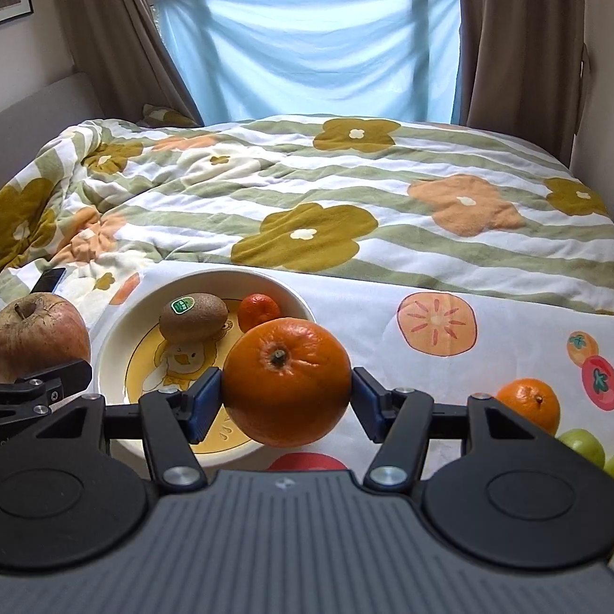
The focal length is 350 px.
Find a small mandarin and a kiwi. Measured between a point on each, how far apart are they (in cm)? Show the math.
Small mandarin: at (259, 310), depth ≈ 29.5 cm
Kiwi: at (194, 316), depth ≈ 29.5 cm
Gap in the image plane ≈ 5.6 cm
Depth gap = 29.5 − 29.5 = 0.0 cm
Distance = √(gap in the image plane² + depth gap²) = √(5.6² + 0.0²) = 5.6 cm
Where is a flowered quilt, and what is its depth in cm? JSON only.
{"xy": [326, 188], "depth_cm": 82.6}
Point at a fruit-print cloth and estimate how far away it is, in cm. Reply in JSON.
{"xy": [490, 378], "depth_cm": 25.8}
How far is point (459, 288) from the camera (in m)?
0.568
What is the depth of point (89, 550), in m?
0.034
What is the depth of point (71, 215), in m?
0.832
